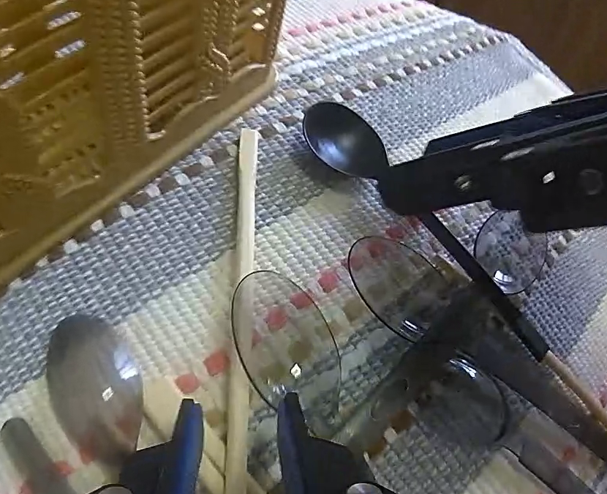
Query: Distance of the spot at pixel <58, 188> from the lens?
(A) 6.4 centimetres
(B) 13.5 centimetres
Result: B
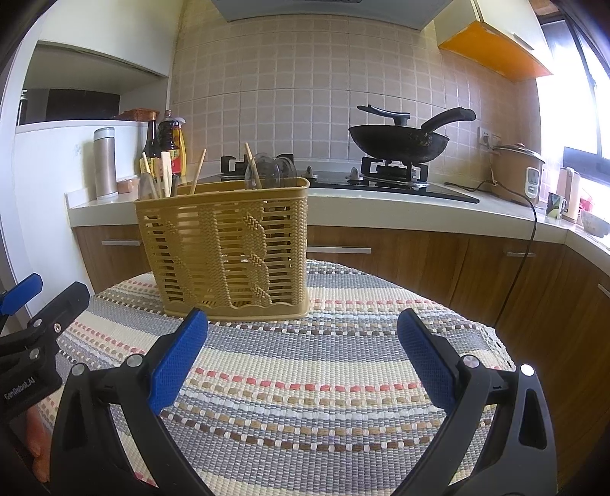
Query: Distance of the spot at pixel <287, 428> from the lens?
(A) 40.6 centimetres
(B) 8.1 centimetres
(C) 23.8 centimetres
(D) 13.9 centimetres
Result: D
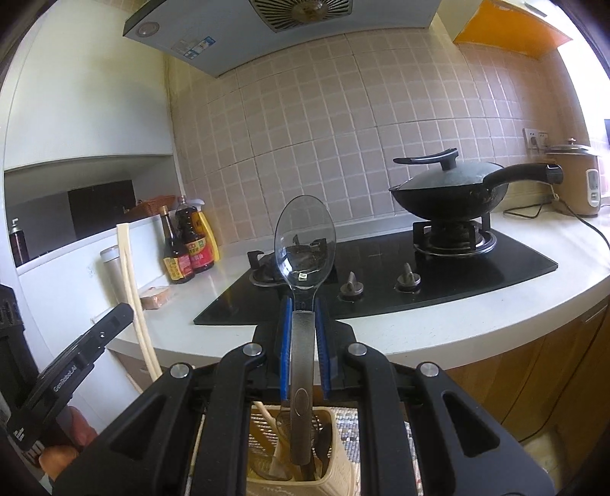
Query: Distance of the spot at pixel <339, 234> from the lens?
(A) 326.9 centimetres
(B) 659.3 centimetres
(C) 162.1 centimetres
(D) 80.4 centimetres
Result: D
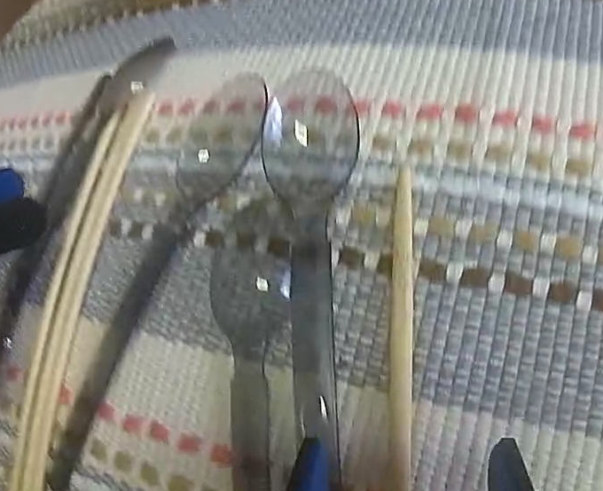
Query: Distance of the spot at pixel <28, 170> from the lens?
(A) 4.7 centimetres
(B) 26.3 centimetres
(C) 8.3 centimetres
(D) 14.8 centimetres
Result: B
